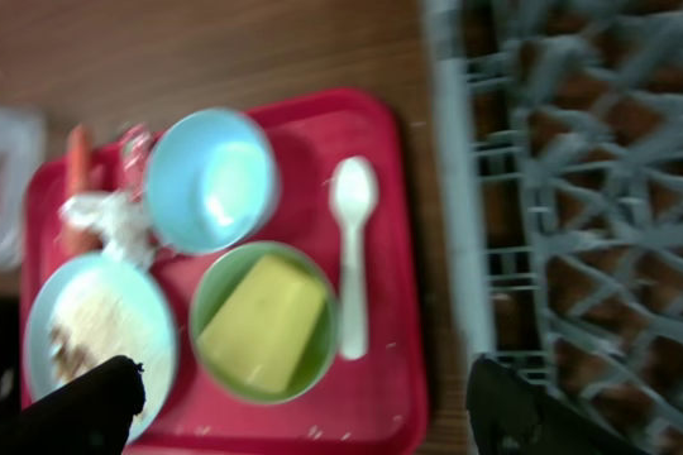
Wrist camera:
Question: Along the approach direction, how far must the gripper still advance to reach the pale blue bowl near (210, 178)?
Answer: Approx. 29.7 centimetres.

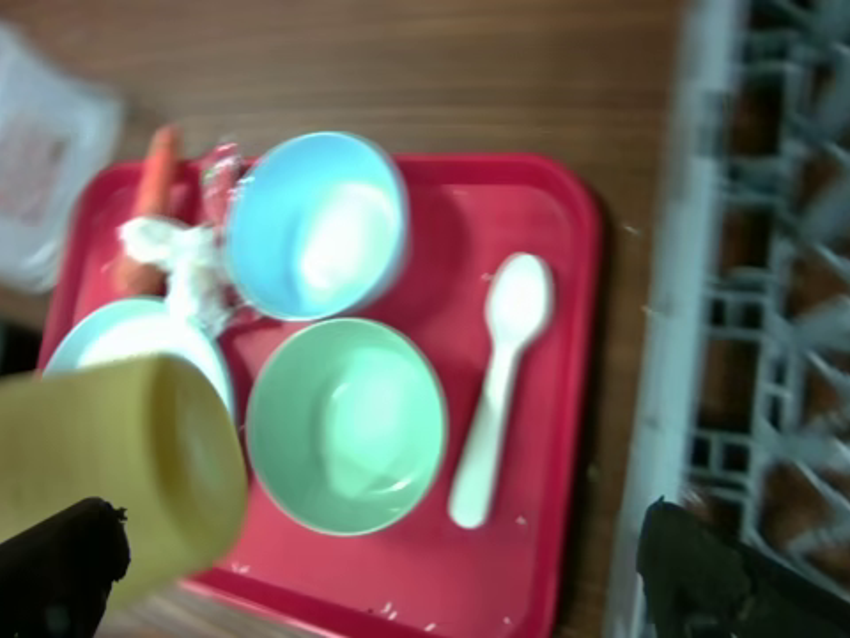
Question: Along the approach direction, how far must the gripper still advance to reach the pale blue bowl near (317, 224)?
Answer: Approx. 31.1 centimetres.

